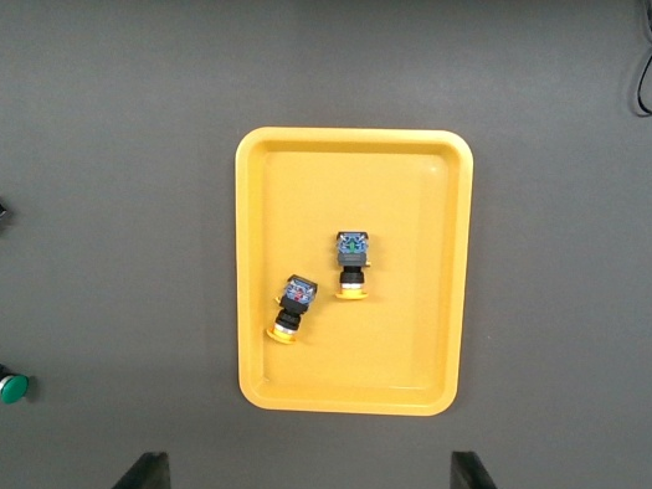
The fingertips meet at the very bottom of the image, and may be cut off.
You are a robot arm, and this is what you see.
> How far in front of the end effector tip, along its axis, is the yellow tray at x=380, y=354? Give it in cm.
43.2
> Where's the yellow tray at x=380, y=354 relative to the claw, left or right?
right
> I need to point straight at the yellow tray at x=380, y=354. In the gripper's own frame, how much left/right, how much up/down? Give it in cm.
right 7.5 and down 5.9
